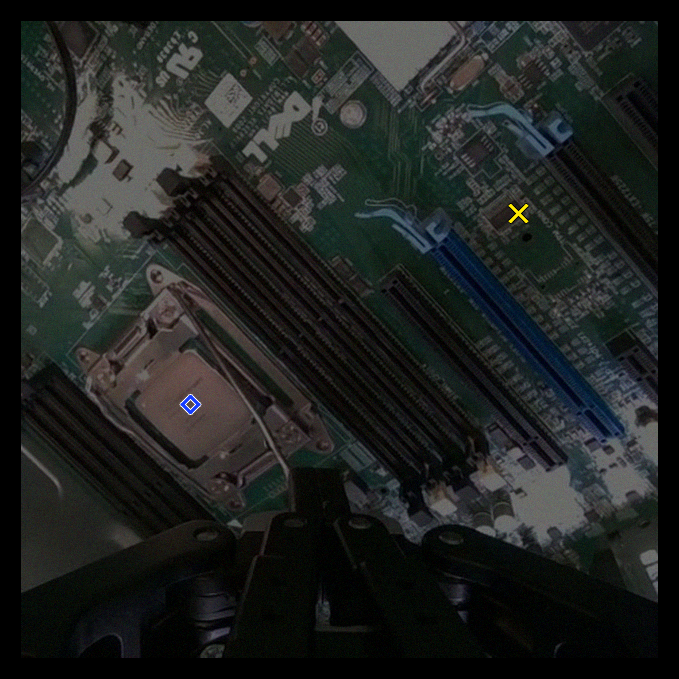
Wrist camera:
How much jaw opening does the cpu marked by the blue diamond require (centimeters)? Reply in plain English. The span of the cpu marked by the blue diamond from edge to edge is 4.0 cm.
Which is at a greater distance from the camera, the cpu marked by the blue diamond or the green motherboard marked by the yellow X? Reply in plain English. Depth comparison of the cpu marked by the blue diamond and the green motherboard marked by the yellow X: the farther is the cpu.
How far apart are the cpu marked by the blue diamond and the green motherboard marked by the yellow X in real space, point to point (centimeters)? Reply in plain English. Straight-line distance, the cpu marked by the blue diamond to the green motherboard marked by the yellow X: 14.1 cm.
